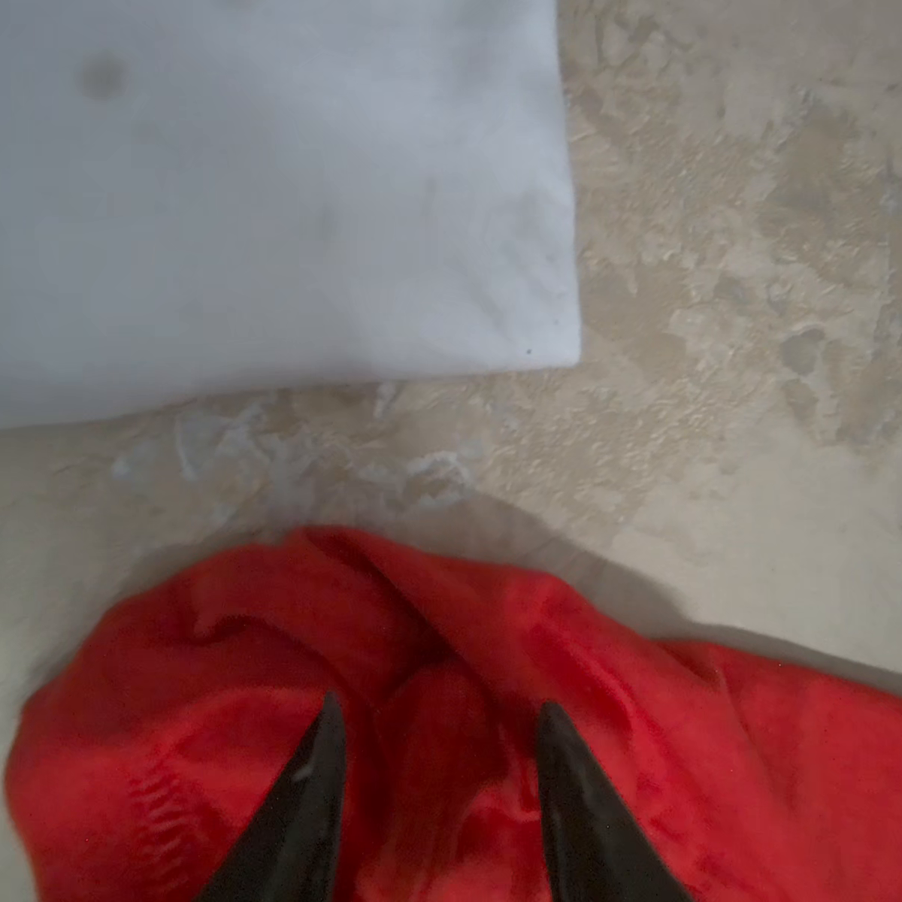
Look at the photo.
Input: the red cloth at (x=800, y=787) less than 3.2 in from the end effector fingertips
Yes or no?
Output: no
